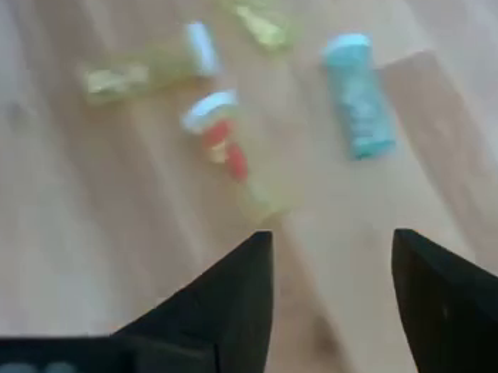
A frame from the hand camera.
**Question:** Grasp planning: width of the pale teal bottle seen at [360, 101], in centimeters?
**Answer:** 2.5 centimeters.

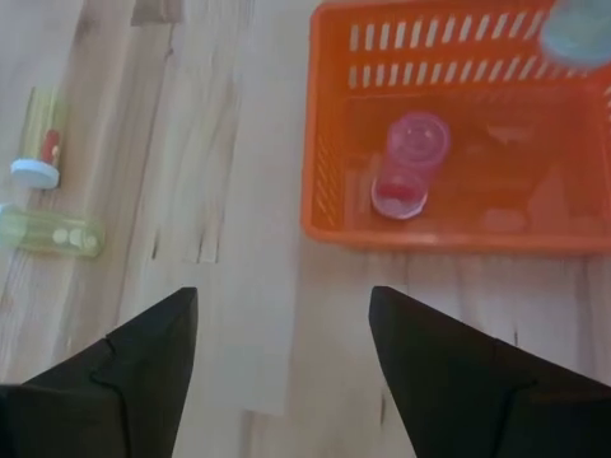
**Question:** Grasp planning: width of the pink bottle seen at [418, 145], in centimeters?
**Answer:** 2.0 centimeters.

